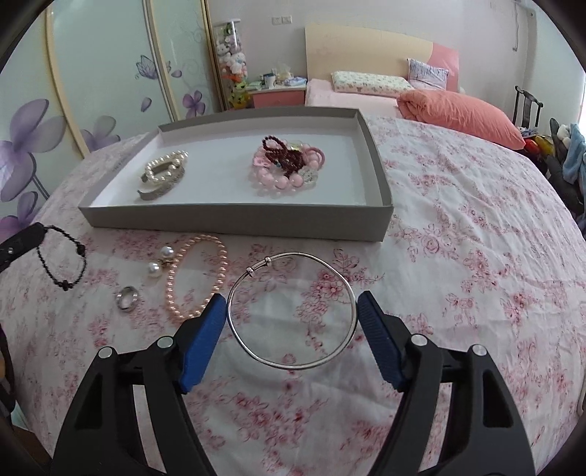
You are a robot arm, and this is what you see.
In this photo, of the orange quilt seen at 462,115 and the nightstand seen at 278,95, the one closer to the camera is the orange quilt.
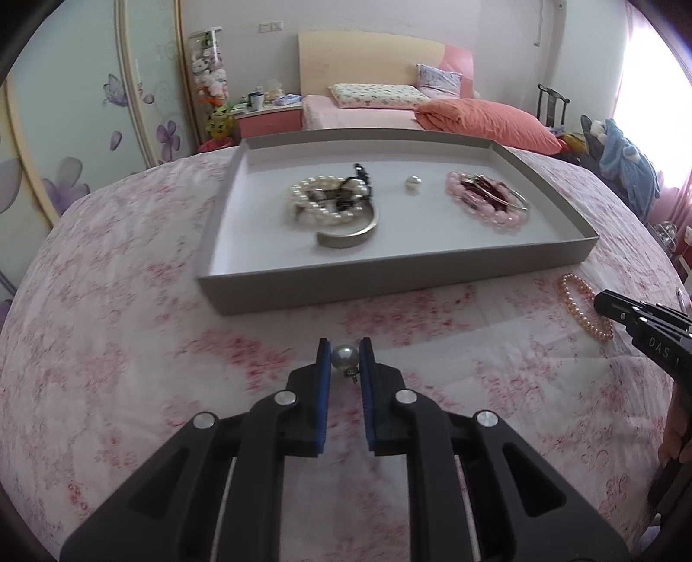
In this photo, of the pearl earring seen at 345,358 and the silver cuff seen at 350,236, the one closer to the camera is the pearl earring.
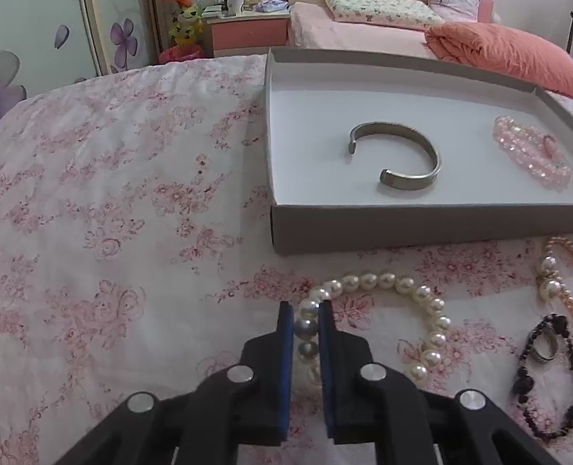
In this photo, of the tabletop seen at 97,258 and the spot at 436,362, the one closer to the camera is the spot at 436,362.
